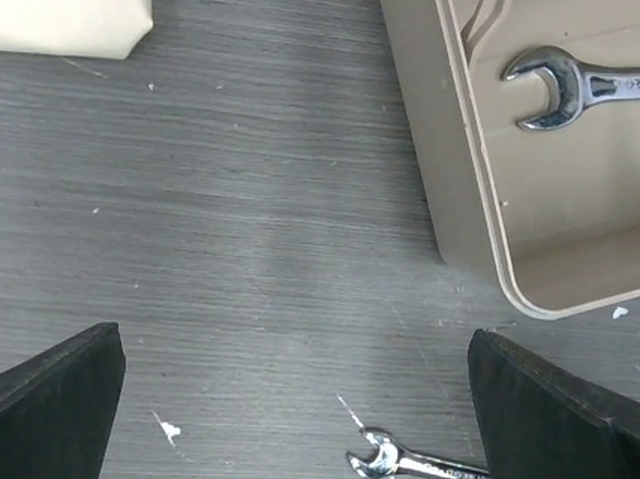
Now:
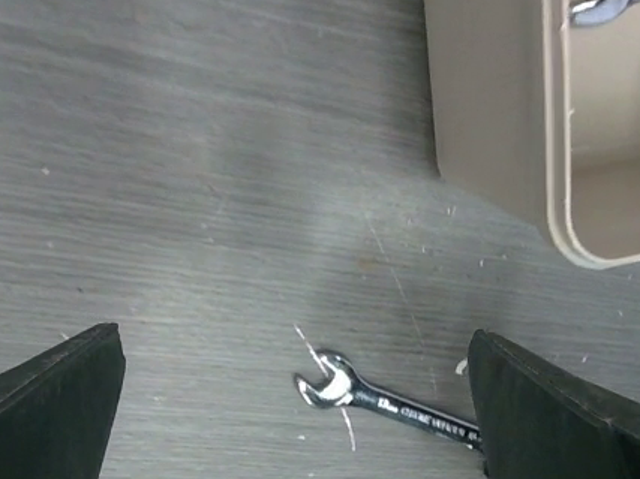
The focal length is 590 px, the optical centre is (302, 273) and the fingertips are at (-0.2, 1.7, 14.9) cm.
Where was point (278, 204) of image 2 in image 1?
[313, 295]
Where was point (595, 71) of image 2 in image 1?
[566, 164]
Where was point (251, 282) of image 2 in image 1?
[297, 360]
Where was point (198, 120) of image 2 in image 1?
[245, 237]
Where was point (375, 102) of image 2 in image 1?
[384, 208]
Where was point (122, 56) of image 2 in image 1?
[187, 197]
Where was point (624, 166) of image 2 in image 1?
[606, 237]
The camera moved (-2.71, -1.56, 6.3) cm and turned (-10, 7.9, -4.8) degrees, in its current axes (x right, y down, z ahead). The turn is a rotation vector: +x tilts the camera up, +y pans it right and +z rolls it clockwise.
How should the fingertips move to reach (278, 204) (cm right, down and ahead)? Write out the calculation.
In image 1: (313, 295)
Lens distortion: small
Corrected for the turn = (313, 295) rotated by (10, -7.9, 4.8) degrees = (233, 189)
Disparity in x = 233 − 278 = -45 px
Pixels from centre = 233 − 302 = -69 px
Depth = (focal length × move right − pixels from centre × move ahead) / disparity = (590 × (-2.71) − (-69) × 6.3) / (-45) = (-1598.9 − (-434.7)) / (-45) = -1164.2 / (-45) = 25.9 cm
Right of the camera = (x − centre x) × depth / focal length = (278 − 302) × 25.9 / 590 = -1.1 cm
Down from the camera = (y − centre y) × depth / focal length = (204 − 273) × 25.9 / 590 = -3.0 cm
From the fingertips = (right, down, depth) − fingertips = (-1.1, -3.0, 25.9) − (-0.2, 1.7, 14.9) = (-0.9, -4.7, 11.0) cm
Would closing now pinch that exact spot? no
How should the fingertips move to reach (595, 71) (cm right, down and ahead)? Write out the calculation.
In image 1: (566, 164)
Lens distortion: small
Corrected for the turn = (566, 164) rotated by (10, -7.9, 4.8) degrees = (495, 81)
Disparity in x = 495 − 595 = -100 px
Pixels from centre = 495 − 302 = 193 px
Depth = (focal length × move right − pixels from centre × move ahead) / disparity = (590 × (-2.71) − 193 × 6.3) / (-100) = (-1598.9 − 1215.9) / (-100) = -2814.8 / (-100) = 28.1 cm
Right of the camera ≈ 14.1 cm
Down from the camera ≈ -9.8 cm
From the fingertips = (right, down, depth) − fingertips = (14.1, -9.8, 28.1) − (-0.2, 1.7, 14.9) = (14.3, -11.5, 13.2) cm
Would closing now pinch that exact spot? no
